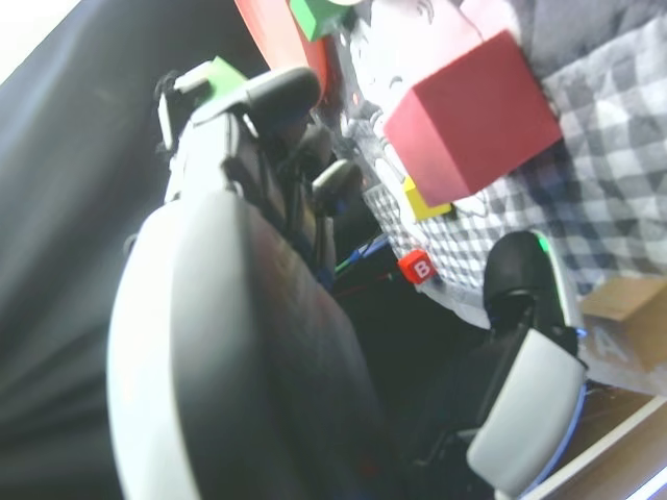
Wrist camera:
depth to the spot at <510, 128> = 111 millimetres
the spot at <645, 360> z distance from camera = 110 millimetres
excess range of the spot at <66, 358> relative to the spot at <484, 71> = 357 millimetres
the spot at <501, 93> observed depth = 110 millimetres
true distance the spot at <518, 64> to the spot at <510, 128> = 21 millimetres
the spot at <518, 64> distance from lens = 109 millimetres
